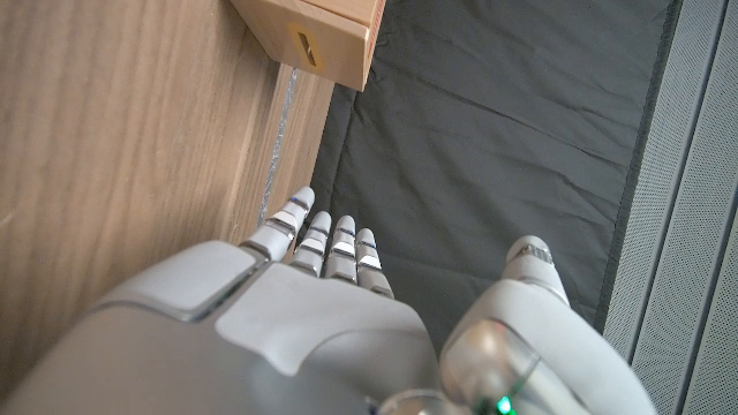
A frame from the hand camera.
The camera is 10.4cm above the tabletop.
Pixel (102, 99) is 0.0cm above the tabletop.
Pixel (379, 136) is 12.1cm above the tabletop.
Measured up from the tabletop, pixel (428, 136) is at 23.3cm.
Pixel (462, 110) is 30.0cm above the tabletop.
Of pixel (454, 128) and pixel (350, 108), pixel (454, 128) is higher.
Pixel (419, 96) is 18.9cm above the tabletop.
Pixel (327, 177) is 3.0cm above the tabletop.
